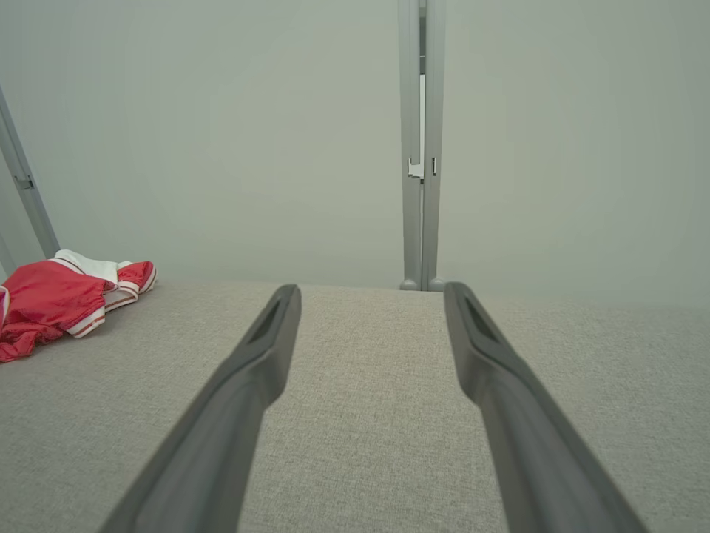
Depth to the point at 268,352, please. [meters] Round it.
It's 0.08 m away.
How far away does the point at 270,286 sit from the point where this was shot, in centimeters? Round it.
About 53 cm from the camera.
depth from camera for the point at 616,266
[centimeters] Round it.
Its depth is about 67 cm.
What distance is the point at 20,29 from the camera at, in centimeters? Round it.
It's 75 cm away.
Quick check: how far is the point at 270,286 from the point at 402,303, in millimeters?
202 mm
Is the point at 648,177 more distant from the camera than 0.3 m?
Yes
